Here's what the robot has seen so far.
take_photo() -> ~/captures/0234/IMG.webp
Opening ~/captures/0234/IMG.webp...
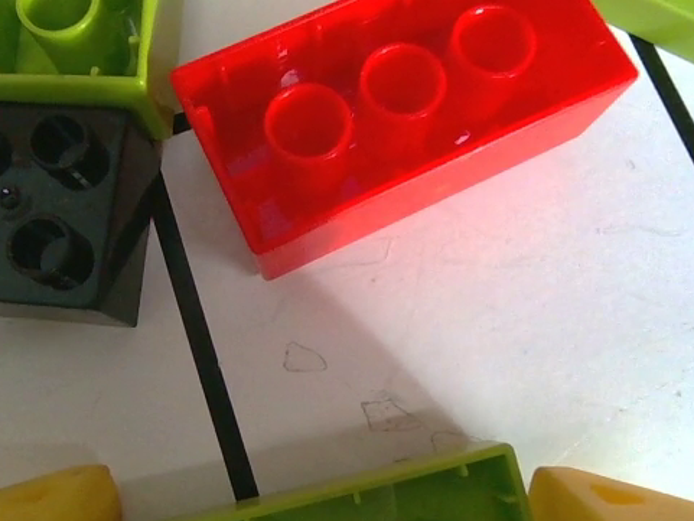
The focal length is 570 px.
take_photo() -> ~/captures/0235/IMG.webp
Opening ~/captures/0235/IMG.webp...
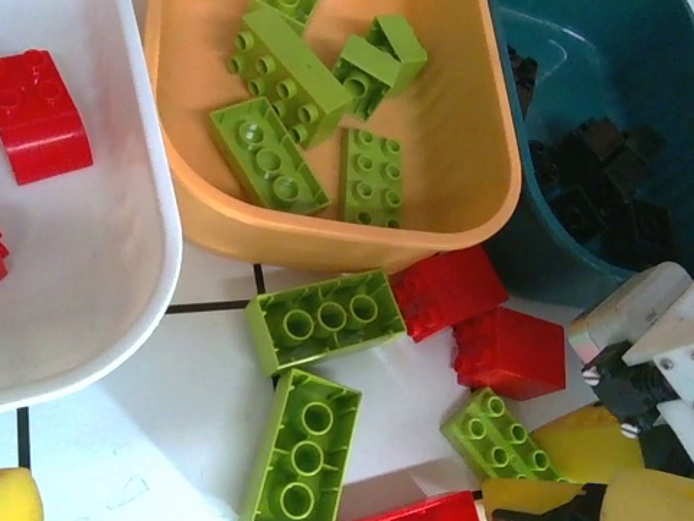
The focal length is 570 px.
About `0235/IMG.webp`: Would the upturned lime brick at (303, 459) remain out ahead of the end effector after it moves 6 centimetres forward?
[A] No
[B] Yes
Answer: [B]
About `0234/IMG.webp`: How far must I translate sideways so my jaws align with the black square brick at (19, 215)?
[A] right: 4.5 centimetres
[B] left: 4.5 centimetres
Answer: [B]
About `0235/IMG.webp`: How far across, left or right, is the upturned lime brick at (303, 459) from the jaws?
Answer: left: 0.5 centimetres
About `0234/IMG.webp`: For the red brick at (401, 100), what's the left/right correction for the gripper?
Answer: right: 1.2 centimetres
